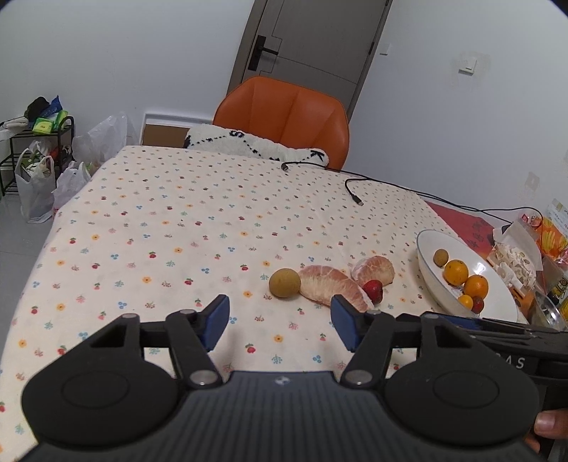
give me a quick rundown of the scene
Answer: A table with a small floral print cover has a few fruit-like items near the middle and a white bowl of round fruit on the right. An orange chair is at the far side with a grey door behind it. Plastic bags and a small black rack are on the left, and the black gripper is at the bottom.
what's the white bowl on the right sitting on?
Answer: the table with the patterned cloth
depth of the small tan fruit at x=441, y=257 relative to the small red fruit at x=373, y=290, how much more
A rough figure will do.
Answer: 102 millimeters behind.
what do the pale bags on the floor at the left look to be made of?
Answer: They look like thin plastic.
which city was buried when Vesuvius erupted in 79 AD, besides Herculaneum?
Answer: Pompeii was buried in that eruption.
